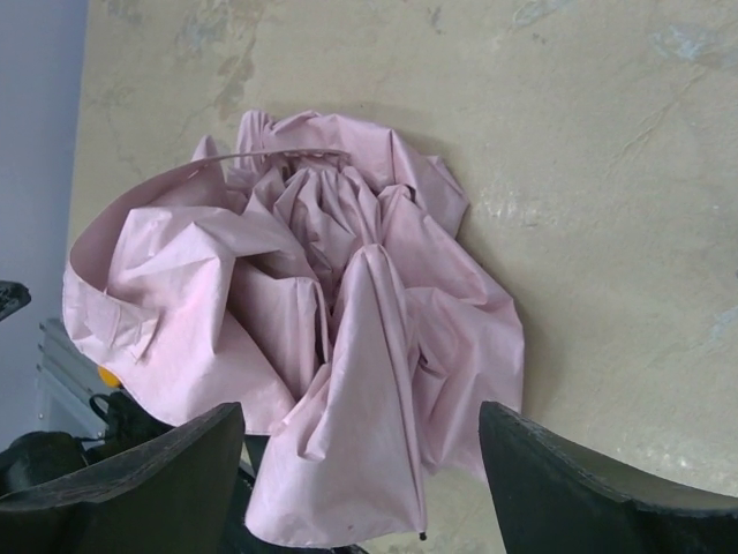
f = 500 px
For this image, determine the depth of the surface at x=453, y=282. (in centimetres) about 28 centimetres
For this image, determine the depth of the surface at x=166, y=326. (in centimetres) about 21 centimetres
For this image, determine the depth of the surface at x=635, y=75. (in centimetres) about 25 centimetres
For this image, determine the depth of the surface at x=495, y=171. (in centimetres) about 30 centimetres
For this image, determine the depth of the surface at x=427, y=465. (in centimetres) about 25 centimetres
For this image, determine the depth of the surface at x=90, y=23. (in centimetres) about 57 centimetres
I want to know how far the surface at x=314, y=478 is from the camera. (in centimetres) about 20 centimetres
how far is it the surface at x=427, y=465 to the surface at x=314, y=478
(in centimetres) about 7 centimetres
